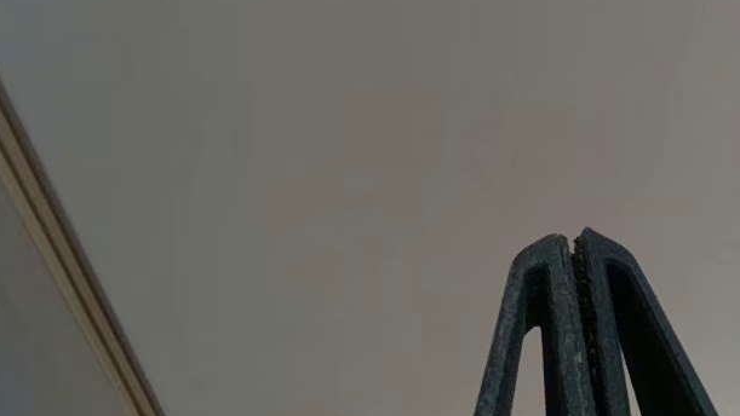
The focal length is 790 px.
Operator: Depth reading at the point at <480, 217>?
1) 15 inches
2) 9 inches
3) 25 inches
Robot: 3)
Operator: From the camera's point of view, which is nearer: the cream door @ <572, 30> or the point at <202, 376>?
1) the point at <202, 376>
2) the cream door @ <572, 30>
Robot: 2)
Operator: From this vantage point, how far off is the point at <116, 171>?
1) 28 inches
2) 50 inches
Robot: 1)
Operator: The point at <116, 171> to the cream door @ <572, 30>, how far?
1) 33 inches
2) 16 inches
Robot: 2)
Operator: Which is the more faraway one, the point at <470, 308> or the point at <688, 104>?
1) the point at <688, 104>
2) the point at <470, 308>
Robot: 2)
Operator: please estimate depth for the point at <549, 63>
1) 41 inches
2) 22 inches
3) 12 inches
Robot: 2)
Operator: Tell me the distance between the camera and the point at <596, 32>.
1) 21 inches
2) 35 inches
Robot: 1)
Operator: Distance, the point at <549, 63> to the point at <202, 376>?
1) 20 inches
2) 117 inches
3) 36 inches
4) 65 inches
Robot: 1)
